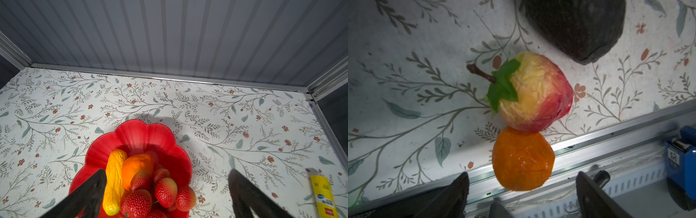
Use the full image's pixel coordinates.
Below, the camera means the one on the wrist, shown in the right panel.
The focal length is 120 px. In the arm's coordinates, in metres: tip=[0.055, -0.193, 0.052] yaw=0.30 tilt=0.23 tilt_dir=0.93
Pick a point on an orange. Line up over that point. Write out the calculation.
Orange: pixel (522, 158)
Where the gripper would land: (520, 179)
Gap right in the picture ~ 0.001 m
Gap up in the picture ~ 0.017 m
Picture right, in the arm's axes = (cos(yaw), sin(yaw)) = (cos(0.30), sin(0.30)) = (0.955, 0.296)
Picture up, in the arm's axes = (-sin(yaw), cos(yaw)) = (-0.296, 0.955)
Move = gap right * picture right + gap up * picture up = 0.001 * (0.955, 0.296) + 0.017 * (-0.296, 0.955) = (-0.004, 0.017) m
Goal = tip + move = (0.055, -0.193) + (-0.004, 0.017) = (0.051, -0.176) m
Length of the move = sqrt((-0.004)**2 + 0.017**2) = 0.017 m
Lined up to begin with (within 0.02 m)? 0.017 < 0.02, so yes
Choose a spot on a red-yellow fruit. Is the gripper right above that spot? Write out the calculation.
Red-yellow fruit: pixel (536, 92)
Where the gripper would land: (520, 179)
Gap right in the picture ~ 0.008 m
Gap up in the picture ~ 0.064 m
Picture right, in the arm's axes = (cos(yaw), sin(yaw)) = (cos(0.30), sin(0.30)) = (0.955, 0.296)
Picture up, in the arm's axes = (-sin(yaw), cos(yaw)) = (-0.296, 0.955)
Move = gap right * picture right + gap up * picture up = 0.008 * (0.955, 0.296) + 0.064 * (-0.296, 0.955) = (-0.011, 0.063) m
Goal = tip + move = (0.055, -0.193) + (-0.011, 0.063) = (0.044, -0.130) m
Length of the move = sqrt((-0.011)**2 + 0.063**2) = 0.064 m
Lined up (within 0.02 m)? 0.064 >= 0.02, so no
